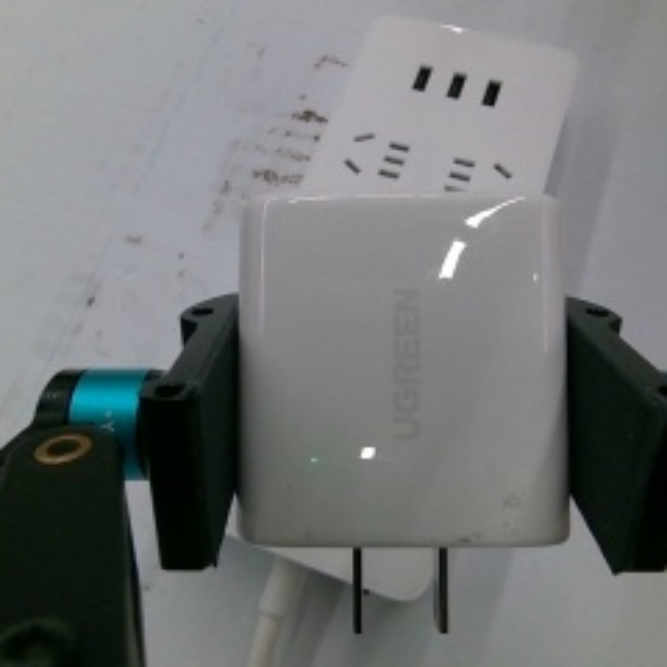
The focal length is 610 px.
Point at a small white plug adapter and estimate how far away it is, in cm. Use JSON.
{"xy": [407, 409], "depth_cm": 7.7}
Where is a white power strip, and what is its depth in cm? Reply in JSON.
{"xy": [448, 120], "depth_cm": 23.1}
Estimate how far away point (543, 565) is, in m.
0.20
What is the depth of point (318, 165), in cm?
22.9
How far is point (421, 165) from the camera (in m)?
0.23
